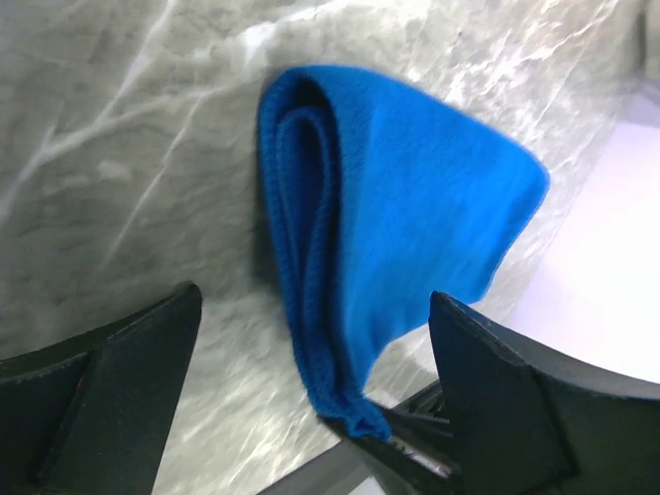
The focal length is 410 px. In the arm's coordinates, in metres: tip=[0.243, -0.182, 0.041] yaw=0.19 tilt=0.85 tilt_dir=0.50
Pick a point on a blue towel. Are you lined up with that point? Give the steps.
Blue towel: pixel (399, 200)
Spot straight below the gripper: (301, 290)
Offset right in the picture: about 0.077 m
Offset up in the picture: about 0.003 m
Picture right, in the arm's axes = (cos(yaw), sin(yaw)) = (cos(0.19), sin(0.19)) = (0.982, 0.189)
Picture up, in the arm's axes = (-sin(yaw), cos(yaw)) = (-0.189, 0.982)
Move = offset right * picture right + offset up * picture up = 0.077 * (0.982, 0.189) + 0.003 * (-0.189, 0.982) = (0.075, 0.017) m
Target = tip + move = (0.243, -0.182) + (0.075, 0.017) = (0.318, -0.165) m
Length of the move = sqrt(0.075^2 + 0.017^2) = 0.077 m
Lined up (within 0.02 m)? 0.077 >= 0.02, so no
